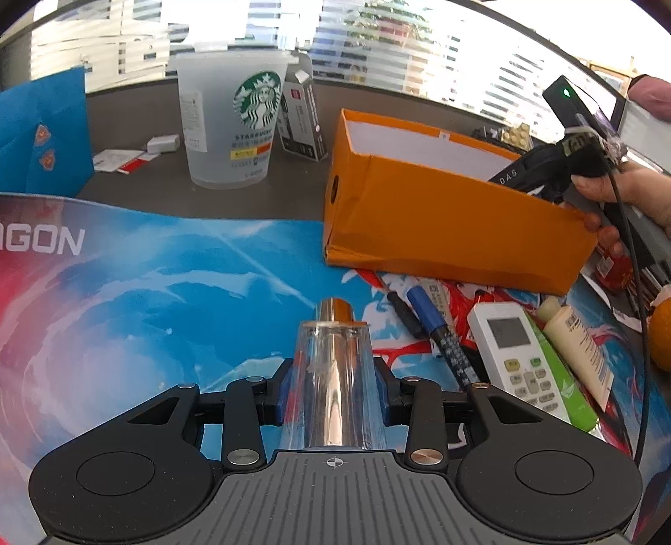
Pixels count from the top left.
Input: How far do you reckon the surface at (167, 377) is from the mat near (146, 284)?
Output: The actual distance between the surface at (167, 377) and the mat near (146, 284) is close to 9 centimetres.
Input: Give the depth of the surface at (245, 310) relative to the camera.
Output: Looking through the camera, the surface at (245, 310) is about 22 centimetres away.
